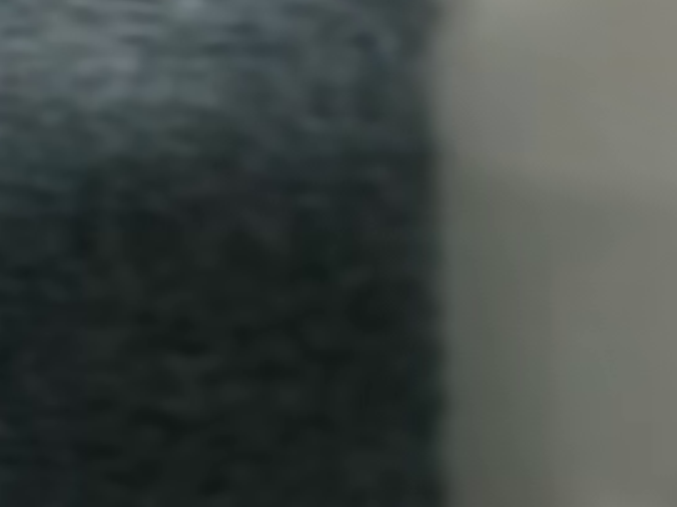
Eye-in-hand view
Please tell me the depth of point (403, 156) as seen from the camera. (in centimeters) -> 11.1
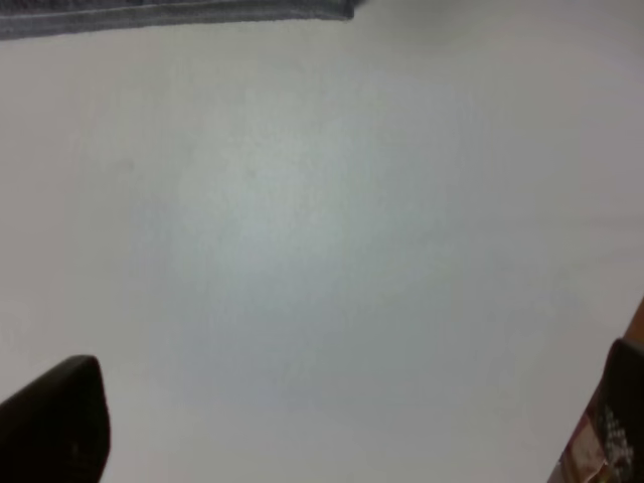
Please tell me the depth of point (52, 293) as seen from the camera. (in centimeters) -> 30.6
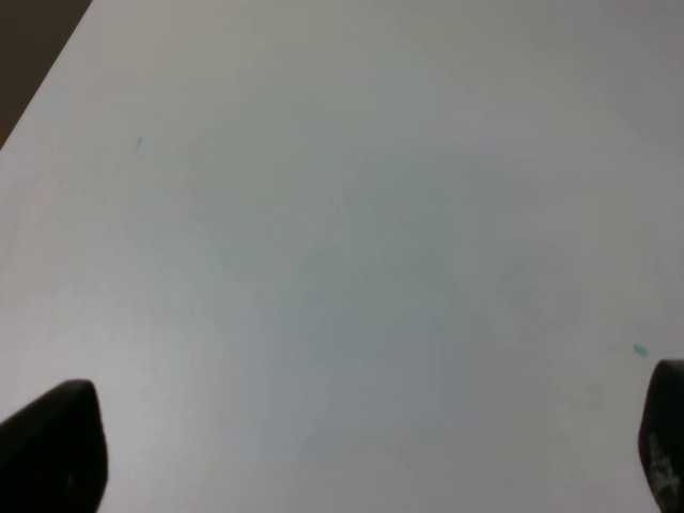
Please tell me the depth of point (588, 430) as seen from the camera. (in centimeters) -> 11.3
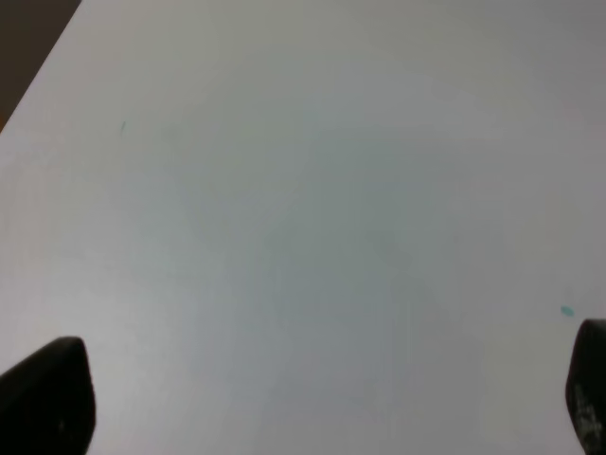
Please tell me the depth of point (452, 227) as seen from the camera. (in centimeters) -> 41.8
